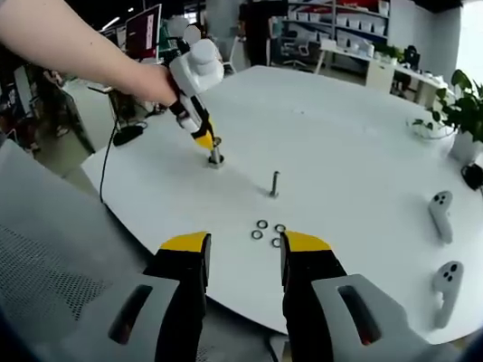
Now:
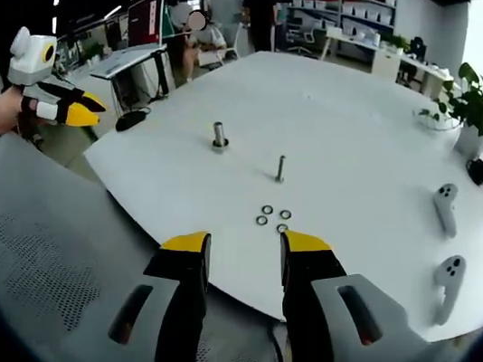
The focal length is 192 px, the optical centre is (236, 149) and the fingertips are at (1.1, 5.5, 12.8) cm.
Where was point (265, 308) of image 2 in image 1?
[262, 319]
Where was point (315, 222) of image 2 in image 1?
[312, 230]
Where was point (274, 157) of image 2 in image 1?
[268, 172]
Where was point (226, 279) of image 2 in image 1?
[223, 291]
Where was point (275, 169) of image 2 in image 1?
[269, 184]
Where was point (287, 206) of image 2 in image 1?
[281, 221]
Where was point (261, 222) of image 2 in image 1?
[256, 236]
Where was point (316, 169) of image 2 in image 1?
[310, 183]
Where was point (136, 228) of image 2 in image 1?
[133, 242]
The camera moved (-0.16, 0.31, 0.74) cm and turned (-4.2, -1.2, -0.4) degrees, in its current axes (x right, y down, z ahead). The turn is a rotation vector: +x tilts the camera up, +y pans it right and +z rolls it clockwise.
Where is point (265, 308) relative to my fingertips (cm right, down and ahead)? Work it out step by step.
Match in image 1: (262, 319)
Lens distortion: too large to triangulate
Estimated depth ≈ 17.4 cm
Right of the camera ≈ 3.5 cm
Down from the camera ≈ 19.6 cm
From the fingertips = (right, down, depth) − fingertips = (3.5, 19.6, 17.4) − (1.1, 5.5, 12.8) = (2.4, 14.1, 4.6) cm
Is that point where the fingertips would close? no
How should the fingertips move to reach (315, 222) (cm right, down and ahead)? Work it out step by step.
Match in image 1: (312, 230)
Lens distortion: too large to triangulate
Estimated depth ≈ 26.3 cm
Right of the camera ≈ 12.1 cm
Down from the camera ≈ 11.3 cm
From the fingertips = (right, down, depth) − fingertips = (12.1, 11.3, 26.3) − (1.1, 5.5, 12.8) = (11.0, 5.8, 13.5) cm
Is that point where the fingertips would close? no
